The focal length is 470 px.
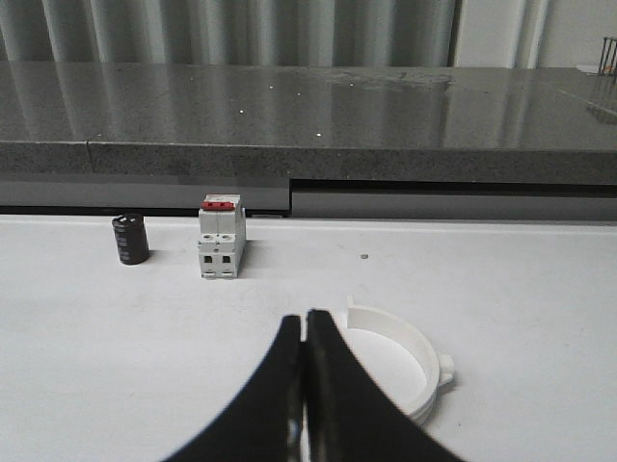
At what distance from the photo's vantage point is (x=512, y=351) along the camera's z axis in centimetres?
38.1

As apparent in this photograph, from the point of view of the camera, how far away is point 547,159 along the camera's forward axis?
0.532 meters

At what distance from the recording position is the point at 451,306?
43.5cm

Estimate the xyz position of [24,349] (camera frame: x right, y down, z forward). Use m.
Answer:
(-0.224, 0.104, 0.382)

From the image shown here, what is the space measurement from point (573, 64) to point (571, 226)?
69.2 cm

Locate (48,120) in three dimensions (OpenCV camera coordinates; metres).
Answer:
(-0.336, -0.130, 0.627)

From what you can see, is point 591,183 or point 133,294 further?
point 591,183

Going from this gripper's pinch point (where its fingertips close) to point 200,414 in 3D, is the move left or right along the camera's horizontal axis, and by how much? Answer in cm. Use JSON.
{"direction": "left", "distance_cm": 7.5}

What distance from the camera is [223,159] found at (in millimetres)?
547

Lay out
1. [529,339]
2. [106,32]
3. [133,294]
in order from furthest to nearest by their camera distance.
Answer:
1. [106,32]
2. [133,294]
3. [529,339]

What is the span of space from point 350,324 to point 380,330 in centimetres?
2.6

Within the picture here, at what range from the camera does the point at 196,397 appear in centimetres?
33.7

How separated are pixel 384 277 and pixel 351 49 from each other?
0.725 metres

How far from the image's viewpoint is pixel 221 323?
16.17 inches

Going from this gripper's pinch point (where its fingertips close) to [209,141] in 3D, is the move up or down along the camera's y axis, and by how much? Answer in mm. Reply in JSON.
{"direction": "up", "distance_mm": 124}

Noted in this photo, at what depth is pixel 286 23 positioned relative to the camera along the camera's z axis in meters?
1.028

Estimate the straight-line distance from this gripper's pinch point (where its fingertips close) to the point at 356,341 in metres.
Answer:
0.286

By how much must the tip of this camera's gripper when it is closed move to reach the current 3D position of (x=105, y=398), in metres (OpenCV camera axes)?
(-0.143, 0.094, 0.220)

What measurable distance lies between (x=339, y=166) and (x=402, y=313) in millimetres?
194

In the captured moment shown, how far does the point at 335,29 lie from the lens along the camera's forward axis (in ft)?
3.310

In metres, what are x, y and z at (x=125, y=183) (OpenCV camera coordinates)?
(-0.217, -0.044, 0.577)

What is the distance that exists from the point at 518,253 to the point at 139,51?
36.26 inches

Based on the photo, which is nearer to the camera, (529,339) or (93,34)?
(529,339)

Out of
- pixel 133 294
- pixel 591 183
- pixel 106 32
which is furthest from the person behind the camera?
pixel 106 32

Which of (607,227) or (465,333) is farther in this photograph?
(607,227)

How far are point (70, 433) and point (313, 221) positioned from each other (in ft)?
1.141

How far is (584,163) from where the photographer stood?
0.533m
